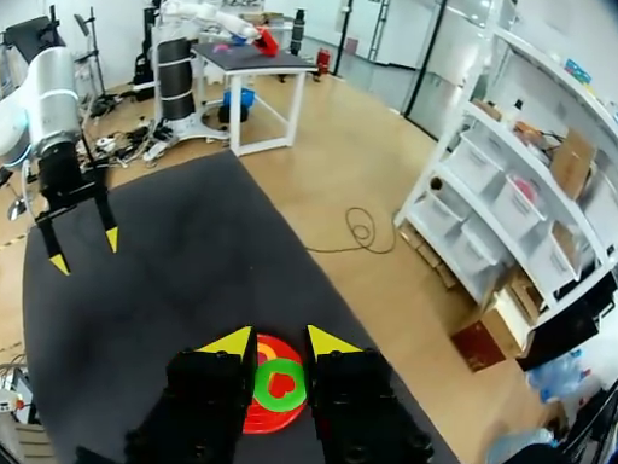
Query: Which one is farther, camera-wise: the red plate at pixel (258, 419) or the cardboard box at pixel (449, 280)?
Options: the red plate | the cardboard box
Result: the cardboard box
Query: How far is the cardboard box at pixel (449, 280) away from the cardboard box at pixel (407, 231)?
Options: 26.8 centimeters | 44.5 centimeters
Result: 44.5 centimeters
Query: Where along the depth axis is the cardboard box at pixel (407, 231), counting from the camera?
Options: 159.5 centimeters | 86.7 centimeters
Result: 159.5 centimeters
